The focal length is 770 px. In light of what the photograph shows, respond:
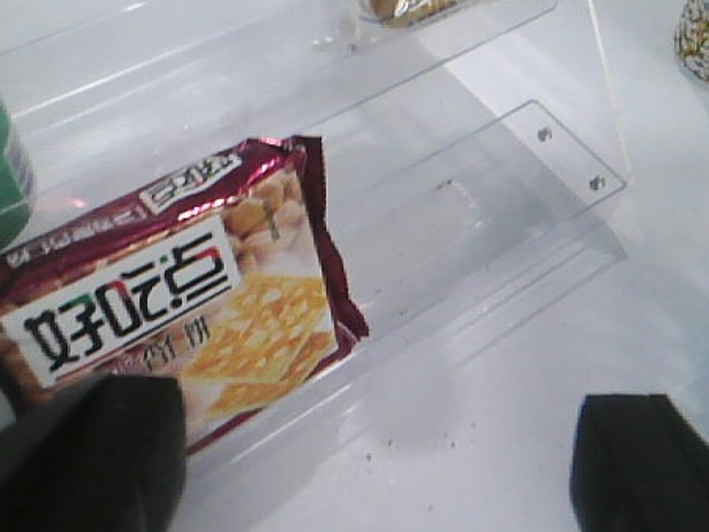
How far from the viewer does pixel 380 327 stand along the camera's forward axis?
1.321 feet

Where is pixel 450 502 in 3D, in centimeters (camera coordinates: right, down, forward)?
(4.4, 10.9, 35.4)

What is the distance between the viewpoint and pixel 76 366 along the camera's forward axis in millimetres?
283

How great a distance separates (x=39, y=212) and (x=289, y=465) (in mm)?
159

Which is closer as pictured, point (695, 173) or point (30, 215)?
point (30, 215)

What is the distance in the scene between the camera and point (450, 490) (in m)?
0.357

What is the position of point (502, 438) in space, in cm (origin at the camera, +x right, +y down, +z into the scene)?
(7.2, 8.4, 37.1)

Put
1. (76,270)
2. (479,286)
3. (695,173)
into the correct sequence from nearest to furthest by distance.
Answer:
(76,270)
(479,286)
(695,173)

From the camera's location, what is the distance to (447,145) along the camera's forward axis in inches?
18.65

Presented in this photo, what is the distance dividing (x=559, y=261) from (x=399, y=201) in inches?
3.86

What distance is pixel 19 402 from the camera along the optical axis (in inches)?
11.29

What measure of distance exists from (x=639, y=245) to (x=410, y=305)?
14.0 centimetres

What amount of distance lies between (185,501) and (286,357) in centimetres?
7.9

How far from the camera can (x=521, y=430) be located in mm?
374

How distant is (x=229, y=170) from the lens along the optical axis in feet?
0.973

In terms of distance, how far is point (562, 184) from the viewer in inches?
18.08

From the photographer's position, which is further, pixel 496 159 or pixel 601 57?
pixel 601 57

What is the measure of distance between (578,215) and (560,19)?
0.579ft

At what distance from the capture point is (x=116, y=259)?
0.274 m

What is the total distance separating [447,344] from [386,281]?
1.92 inches

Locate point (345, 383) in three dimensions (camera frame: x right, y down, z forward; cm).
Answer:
(-0.4, 5.9, 38.4)

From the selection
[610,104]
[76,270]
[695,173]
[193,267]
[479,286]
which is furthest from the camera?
[610,104]
